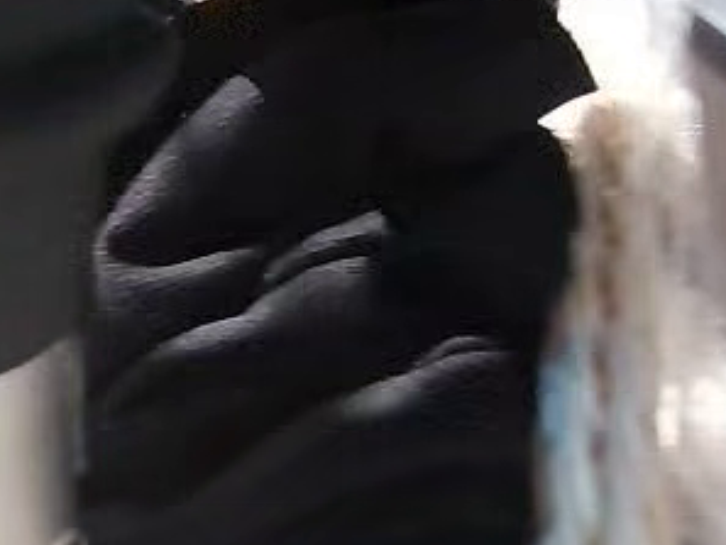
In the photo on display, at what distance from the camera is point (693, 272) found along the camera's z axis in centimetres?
13.7

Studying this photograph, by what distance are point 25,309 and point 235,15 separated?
2.73 inches

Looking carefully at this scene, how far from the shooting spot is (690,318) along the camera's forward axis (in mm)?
134

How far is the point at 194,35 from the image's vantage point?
4.44 inches

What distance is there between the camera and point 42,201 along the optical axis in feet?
0.190

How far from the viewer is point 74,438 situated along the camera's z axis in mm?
75

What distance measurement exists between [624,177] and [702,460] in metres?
0.065

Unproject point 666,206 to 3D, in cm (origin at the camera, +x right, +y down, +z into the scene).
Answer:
(5.1, -1.1, 13.4)

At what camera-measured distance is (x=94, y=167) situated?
0.061 metres

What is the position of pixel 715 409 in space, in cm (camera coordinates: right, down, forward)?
(7.0, 2.7, 16.0)

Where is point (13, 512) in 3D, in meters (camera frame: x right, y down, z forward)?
(-0.033, 0.023, 0.072)

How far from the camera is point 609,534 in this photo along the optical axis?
0.114 m

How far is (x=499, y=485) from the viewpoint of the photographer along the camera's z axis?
4.47 inches

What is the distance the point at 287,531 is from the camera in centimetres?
10.4
